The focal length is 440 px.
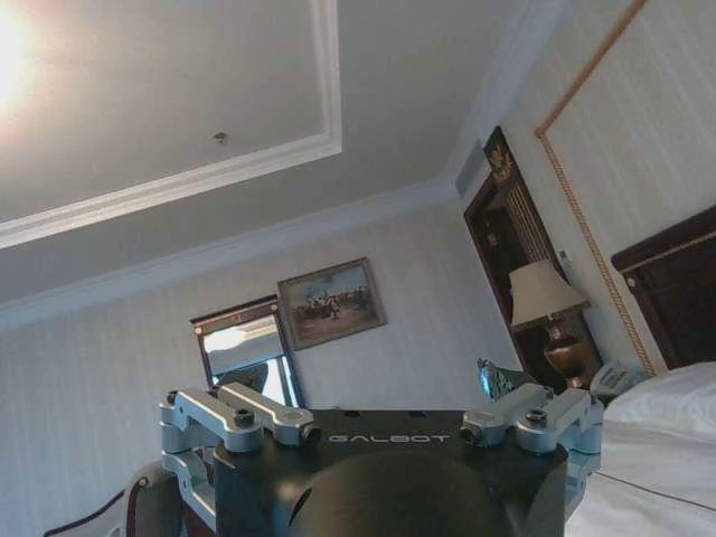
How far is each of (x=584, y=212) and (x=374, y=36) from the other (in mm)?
1350

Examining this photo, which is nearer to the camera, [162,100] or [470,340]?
[162,100]

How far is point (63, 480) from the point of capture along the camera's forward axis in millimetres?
3344

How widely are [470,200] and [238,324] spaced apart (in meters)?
2.180

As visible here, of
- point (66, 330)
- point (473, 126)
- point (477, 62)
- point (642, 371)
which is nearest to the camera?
point (642, 371)

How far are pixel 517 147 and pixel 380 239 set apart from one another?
1481 millimetres

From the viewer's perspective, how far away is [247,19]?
189.4 centimetres

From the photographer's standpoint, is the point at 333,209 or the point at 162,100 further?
the point at 333,209

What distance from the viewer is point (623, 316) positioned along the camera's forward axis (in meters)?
2.105

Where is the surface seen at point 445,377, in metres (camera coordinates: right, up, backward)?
(0.756, -0.860, -3.539)

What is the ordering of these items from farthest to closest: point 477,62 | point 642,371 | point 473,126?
point 473,126
point 477,62
point 642,371

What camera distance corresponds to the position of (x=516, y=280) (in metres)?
2.450

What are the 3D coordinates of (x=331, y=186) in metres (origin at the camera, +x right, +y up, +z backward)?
(-0.163, 0.673, -3.464)

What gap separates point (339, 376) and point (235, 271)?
1258 millimetres

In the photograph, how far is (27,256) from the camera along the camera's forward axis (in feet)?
9.918

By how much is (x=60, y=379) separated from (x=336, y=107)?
3091 mm

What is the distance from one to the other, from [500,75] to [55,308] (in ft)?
12.667

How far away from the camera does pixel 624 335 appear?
2.144m

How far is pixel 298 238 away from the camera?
3.835 m

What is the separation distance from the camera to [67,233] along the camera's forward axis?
2.895m

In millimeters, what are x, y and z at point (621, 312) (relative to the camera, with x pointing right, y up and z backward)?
(1312, -202, -2116)

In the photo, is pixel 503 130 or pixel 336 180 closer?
pixel 503 130

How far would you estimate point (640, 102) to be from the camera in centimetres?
166.2
